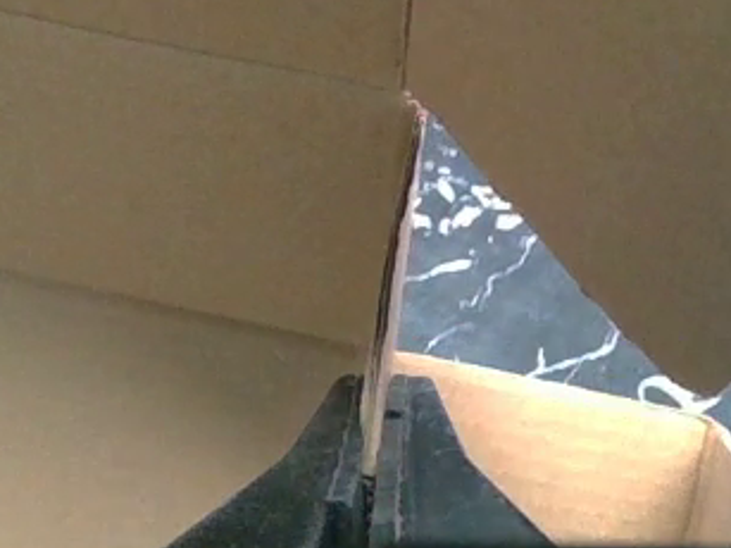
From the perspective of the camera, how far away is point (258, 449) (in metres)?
0.184

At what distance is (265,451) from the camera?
18.4cm

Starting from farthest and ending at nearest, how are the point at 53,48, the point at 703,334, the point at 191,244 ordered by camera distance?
the point at 191,244 > the point at 53,48 > the point at 703,334

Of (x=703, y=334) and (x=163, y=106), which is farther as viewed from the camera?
(x=163, y=106)

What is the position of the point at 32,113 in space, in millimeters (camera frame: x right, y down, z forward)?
(-52, -25, 165)

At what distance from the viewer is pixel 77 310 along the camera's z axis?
19.4 centimetres

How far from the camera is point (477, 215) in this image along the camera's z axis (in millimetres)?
465

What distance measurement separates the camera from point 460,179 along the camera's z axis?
1.600 ft

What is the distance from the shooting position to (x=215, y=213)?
17.1 cm

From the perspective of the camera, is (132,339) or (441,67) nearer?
(441,67)

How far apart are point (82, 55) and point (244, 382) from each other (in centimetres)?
6.4

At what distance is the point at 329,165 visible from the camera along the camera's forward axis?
15.8cm

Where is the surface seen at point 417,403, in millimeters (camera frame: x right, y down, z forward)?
(7, 16, 127)

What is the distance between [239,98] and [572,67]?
5.5 cm

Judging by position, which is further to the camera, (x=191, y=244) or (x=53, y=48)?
(x=191, y=244)

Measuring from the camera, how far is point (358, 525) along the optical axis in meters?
0.091

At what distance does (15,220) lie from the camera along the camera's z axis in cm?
18.4

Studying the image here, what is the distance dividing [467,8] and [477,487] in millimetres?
59

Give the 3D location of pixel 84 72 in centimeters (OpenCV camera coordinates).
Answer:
(-4.1, -3.0, 15.7)

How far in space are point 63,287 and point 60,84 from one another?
0.155 feet

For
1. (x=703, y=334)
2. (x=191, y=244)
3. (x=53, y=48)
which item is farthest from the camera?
(x=191, y=244)
